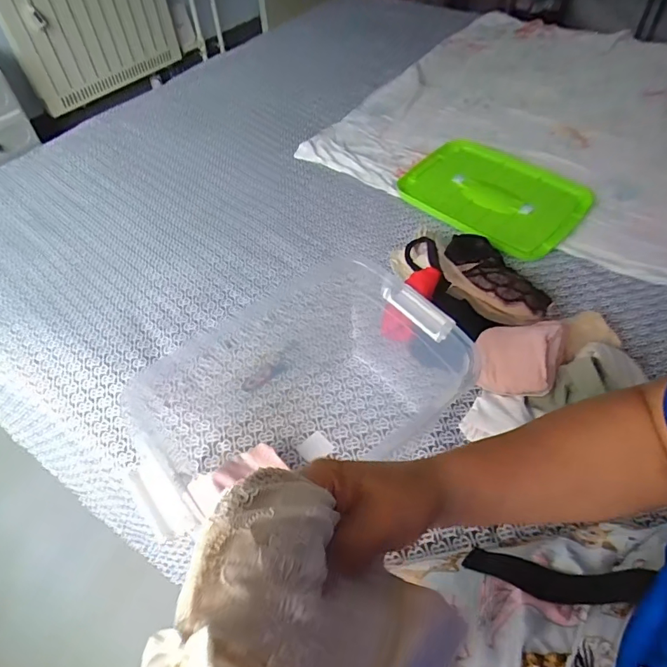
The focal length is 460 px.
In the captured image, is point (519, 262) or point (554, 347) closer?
point (554, 347)

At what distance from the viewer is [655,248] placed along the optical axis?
0.851 metres

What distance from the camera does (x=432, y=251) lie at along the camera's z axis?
0.716m

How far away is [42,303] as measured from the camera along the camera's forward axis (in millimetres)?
805

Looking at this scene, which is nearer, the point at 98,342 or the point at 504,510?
the point at 504,510

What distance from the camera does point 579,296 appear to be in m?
0.806

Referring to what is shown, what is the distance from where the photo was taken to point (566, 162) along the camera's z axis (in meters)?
1.043

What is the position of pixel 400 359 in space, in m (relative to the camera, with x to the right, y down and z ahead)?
(0.102, 0.040, 0.706)

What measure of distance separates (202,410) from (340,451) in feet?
0.676

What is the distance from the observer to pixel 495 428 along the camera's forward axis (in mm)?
607

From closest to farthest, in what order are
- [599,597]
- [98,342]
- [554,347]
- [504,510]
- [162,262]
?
[504,510], [599,597], [554,347], [98,342], [162,262]

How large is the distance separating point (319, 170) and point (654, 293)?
2.293 ft

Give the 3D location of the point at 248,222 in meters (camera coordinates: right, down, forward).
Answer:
(-0.170, -0.222, 0.923)

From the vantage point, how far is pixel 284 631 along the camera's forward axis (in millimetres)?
166

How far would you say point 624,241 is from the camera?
871 millimetres

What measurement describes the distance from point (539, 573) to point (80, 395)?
25.06 inches

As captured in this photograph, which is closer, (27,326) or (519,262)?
(27,326)

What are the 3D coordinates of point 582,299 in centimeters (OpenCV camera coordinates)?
(43.1, -5.9, 80.3)

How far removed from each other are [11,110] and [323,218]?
1.435m

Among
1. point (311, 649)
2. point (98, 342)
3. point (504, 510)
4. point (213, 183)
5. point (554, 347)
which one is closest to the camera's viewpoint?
point (311, 649)

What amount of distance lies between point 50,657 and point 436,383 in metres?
0.841

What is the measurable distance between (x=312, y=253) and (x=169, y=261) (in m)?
0.261

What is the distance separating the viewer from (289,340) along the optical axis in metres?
0.734
